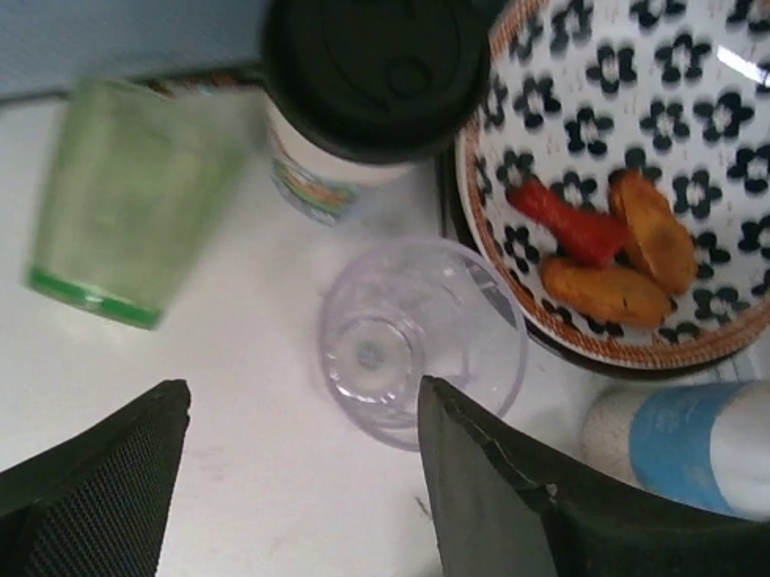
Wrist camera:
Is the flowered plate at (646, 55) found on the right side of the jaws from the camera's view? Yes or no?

yes

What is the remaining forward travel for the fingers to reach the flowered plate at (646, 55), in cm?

22.1 centimeters

